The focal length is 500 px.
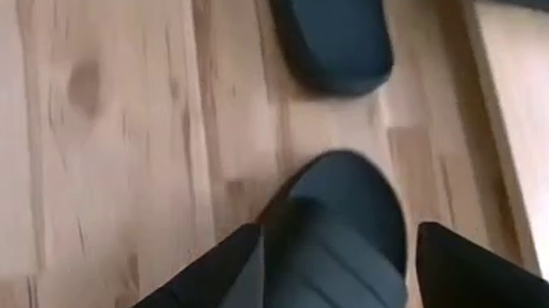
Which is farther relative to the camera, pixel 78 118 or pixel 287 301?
pixel 78 118

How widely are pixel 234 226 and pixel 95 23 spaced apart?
144mm

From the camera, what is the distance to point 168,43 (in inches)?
12.16

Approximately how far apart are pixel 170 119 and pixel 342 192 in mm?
112

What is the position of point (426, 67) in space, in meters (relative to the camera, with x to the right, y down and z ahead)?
(0.119, -0.068, 0.383)

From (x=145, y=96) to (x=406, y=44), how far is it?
20.5 cm

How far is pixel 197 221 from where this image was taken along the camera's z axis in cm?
28.7

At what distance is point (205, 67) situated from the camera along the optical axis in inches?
12.35

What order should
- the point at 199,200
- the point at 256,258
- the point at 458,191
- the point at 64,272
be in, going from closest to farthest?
the point at 256,258 < the point at 64,272 < the point at 199,200 < the point at 458,191

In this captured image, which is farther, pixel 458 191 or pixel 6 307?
pixel 458 191

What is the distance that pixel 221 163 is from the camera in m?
0.30

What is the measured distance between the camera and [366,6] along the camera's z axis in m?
0.34

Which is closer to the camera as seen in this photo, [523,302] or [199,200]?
[523,302]

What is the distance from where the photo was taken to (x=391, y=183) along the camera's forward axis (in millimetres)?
343

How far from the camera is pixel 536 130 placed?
347 mm

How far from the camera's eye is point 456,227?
35.4 cm

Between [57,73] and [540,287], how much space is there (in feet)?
0.89

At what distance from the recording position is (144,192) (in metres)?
0.28

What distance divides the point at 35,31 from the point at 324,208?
0.19m

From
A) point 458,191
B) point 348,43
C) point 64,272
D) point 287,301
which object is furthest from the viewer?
point 458,191

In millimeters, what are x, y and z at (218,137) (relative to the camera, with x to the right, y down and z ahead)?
(-34, -10, 305)

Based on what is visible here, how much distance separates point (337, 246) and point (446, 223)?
13.5 centimetres

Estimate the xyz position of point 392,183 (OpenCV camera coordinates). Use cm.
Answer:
(8.3, 2.1, 34.3)
